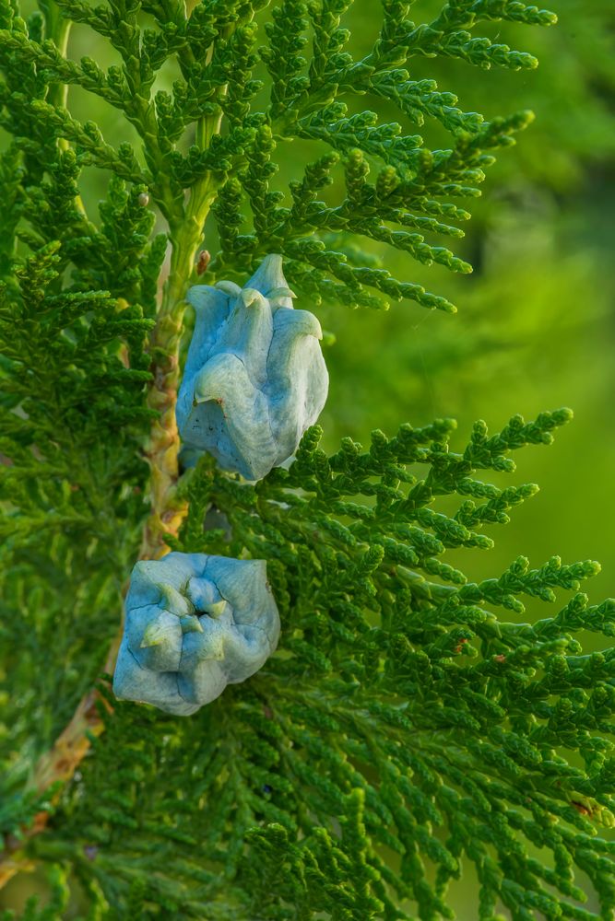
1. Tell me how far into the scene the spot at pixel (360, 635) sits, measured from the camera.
Its depth is about 140 mm.
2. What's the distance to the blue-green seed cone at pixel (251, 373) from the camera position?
About 126 mm.
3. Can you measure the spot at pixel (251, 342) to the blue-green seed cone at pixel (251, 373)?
My estimate is 3 mm.
